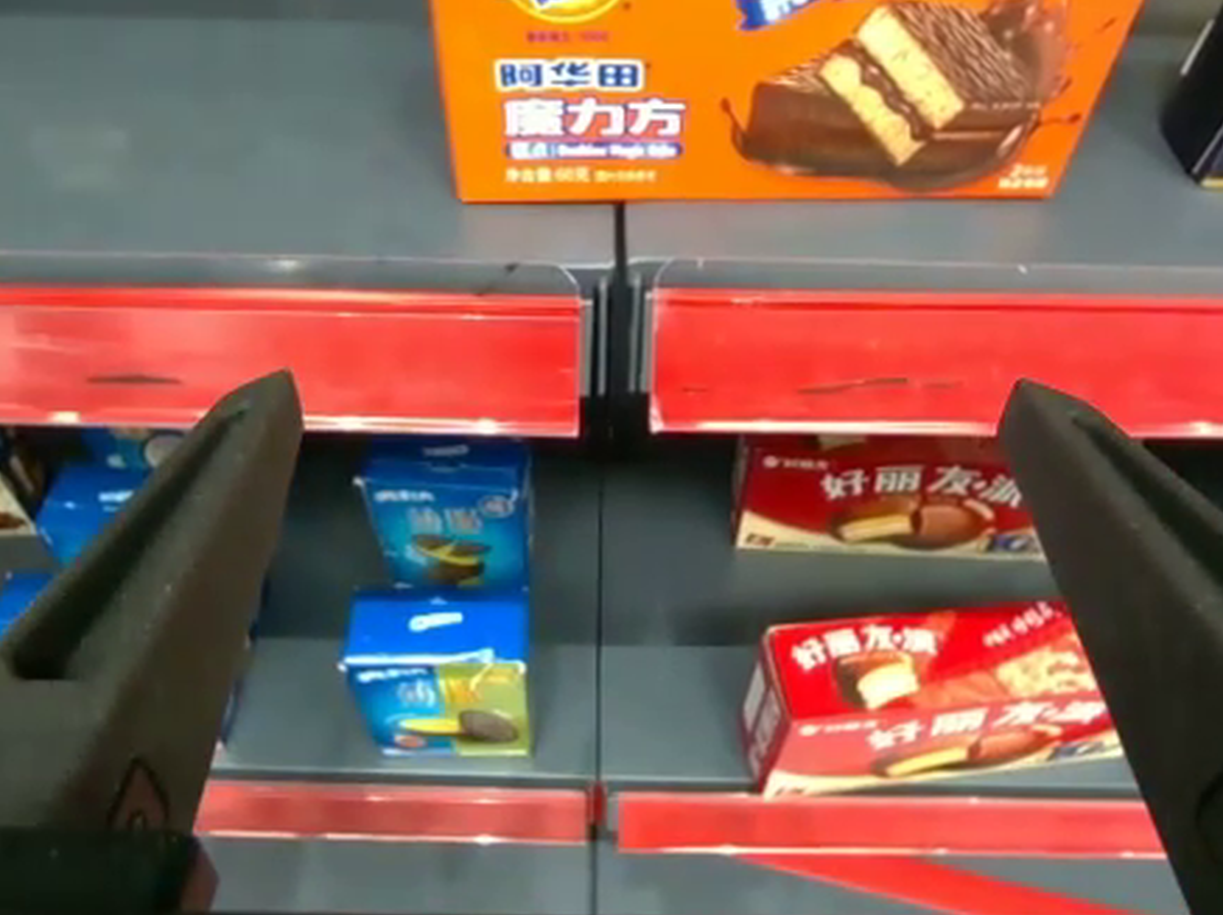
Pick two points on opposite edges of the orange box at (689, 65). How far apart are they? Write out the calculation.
True span ≈ 17.0 cm
Edge pixels: (440, 65), (1109, 65)
Span in the image = 1109 − 440 = 669 px
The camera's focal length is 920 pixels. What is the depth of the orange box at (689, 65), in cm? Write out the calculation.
Depth = focal length × true span / span in the image = 920 × 17.0 / 669 = 23.4 cm
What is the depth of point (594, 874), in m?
0.624
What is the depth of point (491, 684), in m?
0.472
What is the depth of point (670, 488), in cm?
65.8
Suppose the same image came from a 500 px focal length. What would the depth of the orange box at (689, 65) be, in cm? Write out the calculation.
Depth = focal length × true span / span in the image = 500 × 17.0 / 669 = 12.7 cm
